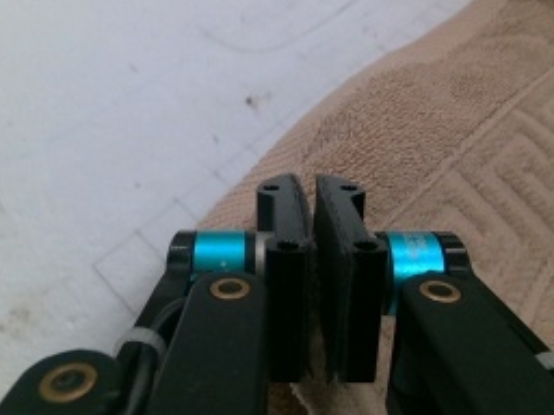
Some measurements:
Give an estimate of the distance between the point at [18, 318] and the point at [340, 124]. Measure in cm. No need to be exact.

13cm.

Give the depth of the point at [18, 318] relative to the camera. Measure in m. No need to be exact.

0.15m.

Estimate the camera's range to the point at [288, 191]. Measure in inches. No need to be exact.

4in.

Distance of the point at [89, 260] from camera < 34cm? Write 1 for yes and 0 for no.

1

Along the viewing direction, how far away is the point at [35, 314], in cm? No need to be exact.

15cm.

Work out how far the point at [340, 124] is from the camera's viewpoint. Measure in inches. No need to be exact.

7in.

